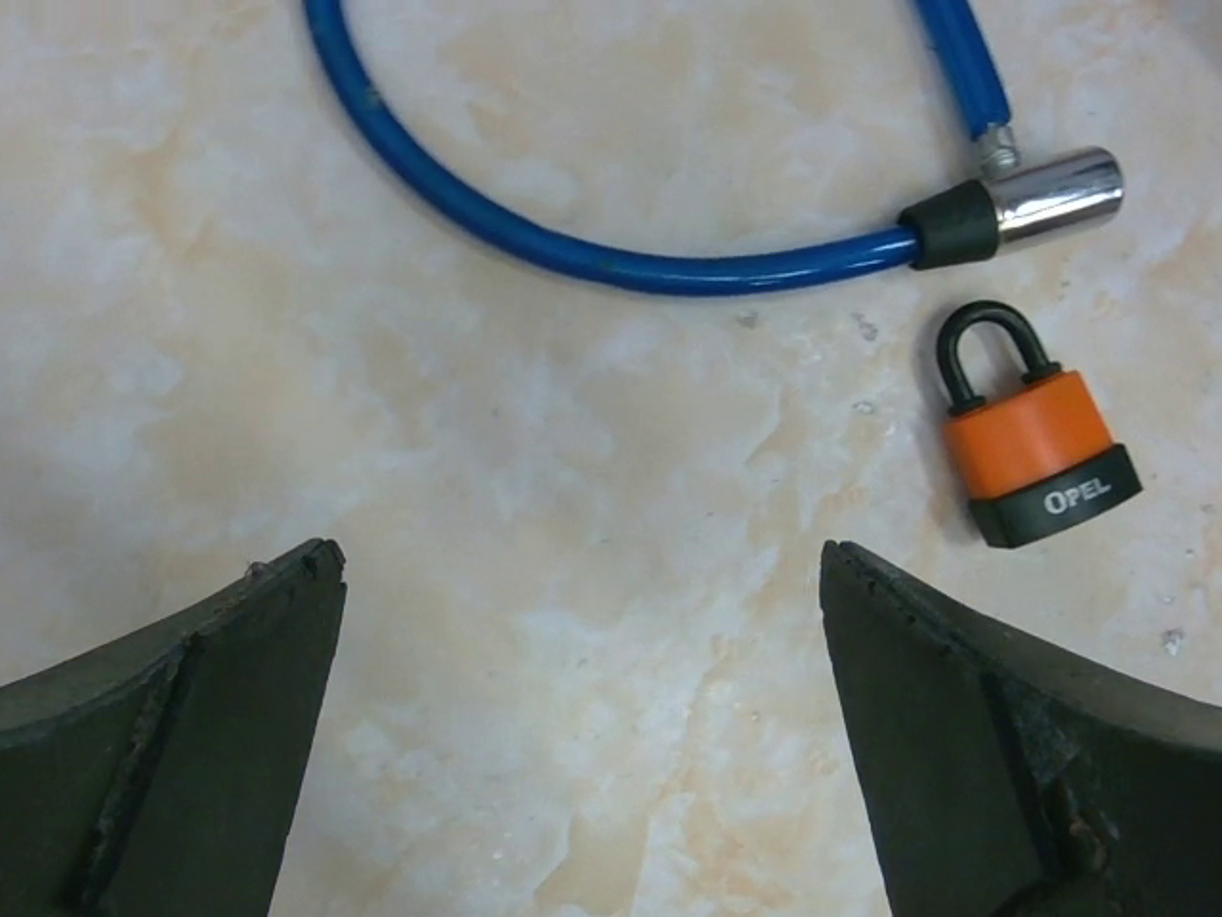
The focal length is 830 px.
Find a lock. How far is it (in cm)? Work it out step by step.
Position in the image: (1045, 469)
Opposite edges: (975, 303), (1068, 528)
Size in the image = √((1068 - 975)² + (528 - 303)²) = 243 px
Actual size ≈ 7.2 cm
Distance = focal length · actual size / size in the image = 830 · 7.2 / 243 = 24.6 cm
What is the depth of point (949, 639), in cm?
9.9
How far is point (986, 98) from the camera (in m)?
0.246
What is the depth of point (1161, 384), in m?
0.265
